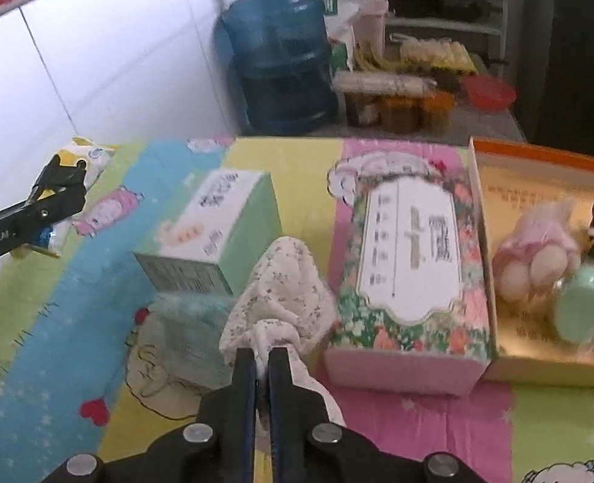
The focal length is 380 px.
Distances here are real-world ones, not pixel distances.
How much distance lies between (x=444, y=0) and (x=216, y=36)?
1.362m

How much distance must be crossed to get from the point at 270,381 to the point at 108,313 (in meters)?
0.233

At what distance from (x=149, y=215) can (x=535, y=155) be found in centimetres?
39.6

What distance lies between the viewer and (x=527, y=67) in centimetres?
161.5

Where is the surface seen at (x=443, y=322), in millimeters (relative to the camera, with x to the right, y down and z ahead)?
(73, 39, 173)

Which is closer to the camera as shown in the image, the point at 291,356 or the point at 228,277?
the point at 291,356

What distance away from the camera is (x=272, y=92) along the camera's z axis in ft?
3.111

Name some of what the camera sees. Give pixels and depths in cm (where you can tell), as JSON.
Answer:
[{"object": "clear-wrapped tissue pack", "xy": [183, 340]}, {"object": "floral tissue box", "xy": [415, 266], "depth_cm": 19.8}, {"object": "white floral cloth", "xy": [280, 303], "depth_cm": 14.0}, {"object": "mint-green box", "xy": [213, 229], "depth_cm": 22.8}]

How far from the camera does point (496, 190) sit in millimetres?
317

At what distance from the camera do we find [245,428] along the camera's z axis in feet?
0.267

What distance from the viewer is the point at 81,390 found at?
230mm

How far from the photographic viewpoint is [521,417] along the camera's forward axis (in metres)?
0.180

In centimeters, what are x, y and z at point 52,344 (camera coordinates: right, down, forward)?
(-20.8, 8.7, 26.4)

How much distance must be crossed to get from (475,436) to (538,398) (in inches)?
1.99

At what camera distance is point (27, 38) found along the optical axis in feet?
1.139

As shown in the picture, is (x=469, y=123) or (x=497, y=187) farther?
(x=469, y=123)

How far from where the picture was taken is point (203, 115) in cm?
83.4

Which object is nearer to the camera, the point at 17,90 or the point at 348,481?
the point at 348,481
